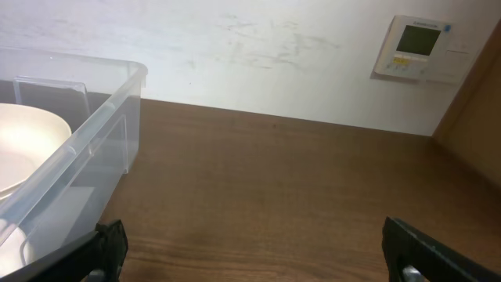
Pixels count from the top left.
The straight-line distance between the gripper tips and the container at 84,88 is 38.5 cm.
